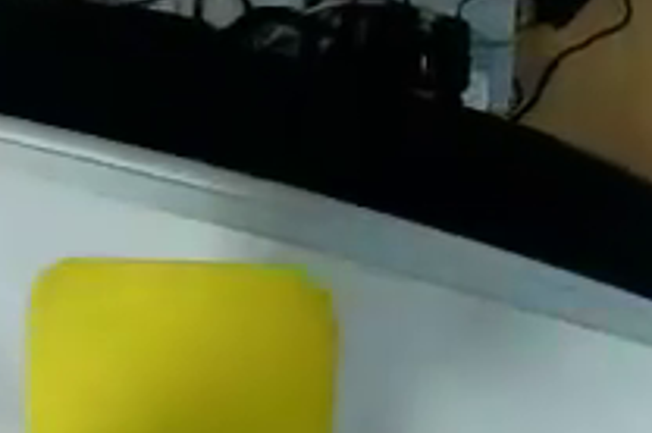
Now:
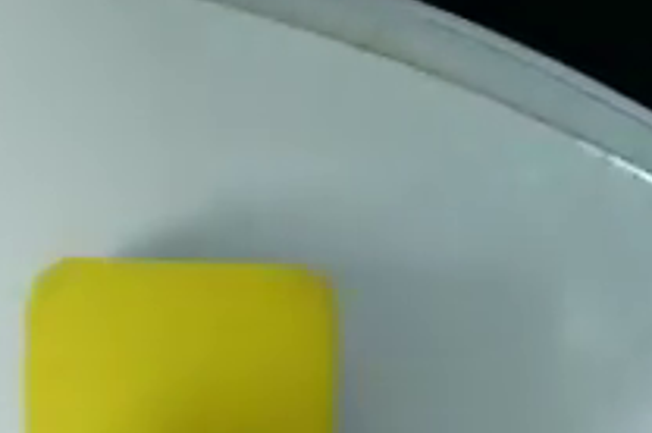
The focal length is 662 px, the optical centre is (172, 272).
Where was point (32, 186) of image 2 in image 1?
hidden
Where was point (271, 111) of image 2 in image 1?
[464, 351]
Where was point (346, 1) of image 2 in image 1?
[505, 271]
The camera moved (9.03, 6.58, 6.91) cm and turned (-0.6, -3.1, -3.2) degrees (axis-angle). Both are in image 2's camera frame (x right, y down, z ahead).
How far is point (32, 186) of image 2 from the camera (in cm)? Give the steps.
In image 1: hidden, so can't triangulate
Estimated depth ~ 13.9 cm
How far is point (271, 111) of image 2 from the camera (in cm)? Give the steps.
In image 1: (464, 351)
Lens distortion: too large to triangulate
Estimated depth ~ 13.9 cm
